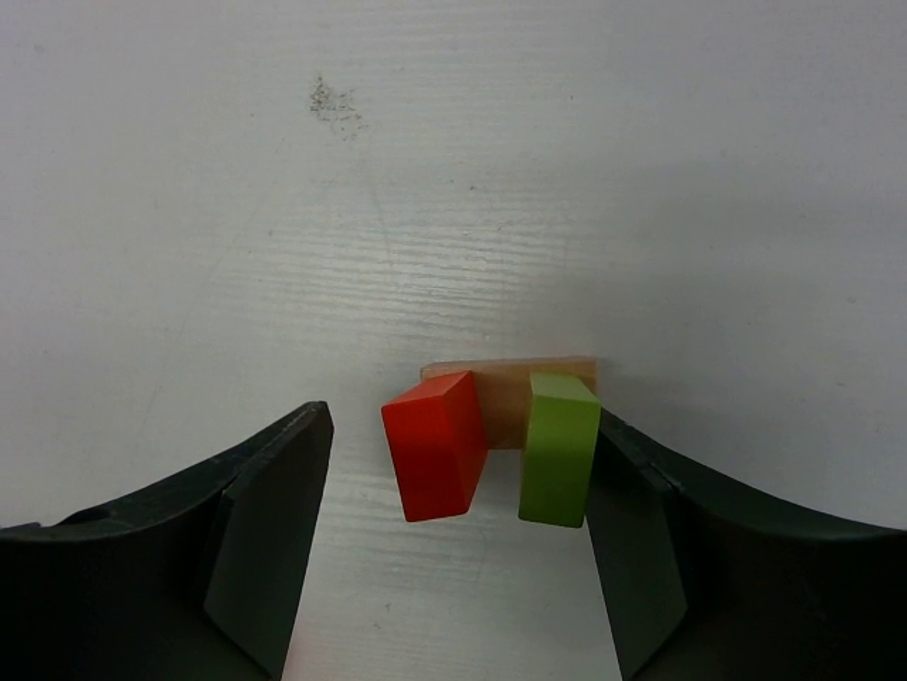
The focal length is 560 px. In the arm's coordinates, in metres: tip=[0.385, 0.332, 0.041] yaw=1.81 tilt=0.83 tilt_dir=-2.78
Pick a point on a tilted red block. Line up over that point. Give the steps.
Tilted red block: pixel (437, 447)
Going straight down, the gripper lands at: (448, 416)
Offset right in the image ≈ 0.003 m
Offset up in the image ≈ 0.000 m
Image right, in the arm's axes = (cos(yaw), sin(yaw)) = (cos(1.81), sin(1.81)) = (-0.237, 0.972)
Image up, in the arm's axes = (-sin(yaw), cos(yaw)) = (-0.972, -0.237)
Move = offset right · image right + offset up · image up = 0.003 · (-0.237, 0.972) + 0.000 · (-0.972, -0.237) = (-0.001, 0.003) m
Goal = tip + move = (0.385, 0.332) + (-0.001, 0.003) = (0.384, 0.335) m
Distance to move = √((-0.001)² + 0.003²) = 0.003 m
Lined up before moving (within 0.02 m)? 0.003 < 0.02, so yes
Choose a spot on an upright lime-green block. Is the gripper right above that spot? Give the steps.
Upright lime-green block: pixel (559, 447)
Going straight down, the gripper lands at: (448, 416)
Offset right in the image ≈ 0.027 m
Offset up in the image ≈ 0.002 m
Image right, in the arm's axes = (cos(yaw), sin(yaw)) = (cos(1.81), sin(1.81)) = (-0.237, 0.972)
Image up, in the arm's axes = (-sin(yaw), cos(yaw)) = (-0.972, -0.237)
Move = offset right · image right + offset up · image up = 0.027 · (-0.237, 0.972) + 0.002 · (-0.972, -0.237) = (-0.008, 0.026) m
Goal = tip + move = (0.385, 0.332) + (-0.008, 0.026) = (0.377, 0.358) m
Distance to move = √((-0.008)² + 0.026²) = 0.027 m
Lined up (within 0.02 m)? 0.027 ≥ 0.02, so no
